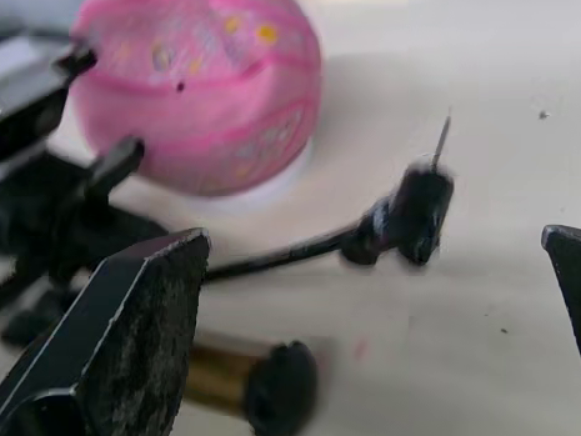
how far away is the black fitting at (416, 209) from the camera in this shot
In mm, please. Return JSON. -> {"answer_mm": 141}
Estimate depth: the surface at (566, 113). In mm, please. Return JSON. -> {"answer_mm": 317}
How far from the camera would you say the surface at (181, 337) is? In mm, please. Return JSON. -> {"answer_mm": 85}
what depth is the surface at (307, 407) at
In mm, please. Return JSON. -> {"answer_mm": 221}
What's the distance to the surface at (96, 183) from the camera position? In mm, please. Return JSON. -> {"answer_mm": 255}
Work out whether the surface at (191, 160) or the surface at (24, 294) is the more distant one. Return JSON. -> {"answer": "surface at (191, 160)"}
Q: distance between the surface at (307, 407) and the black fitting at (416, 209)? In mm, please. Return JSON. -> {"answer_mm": 123}
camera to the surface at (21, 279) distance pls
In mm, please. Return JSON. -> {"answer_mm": 240}
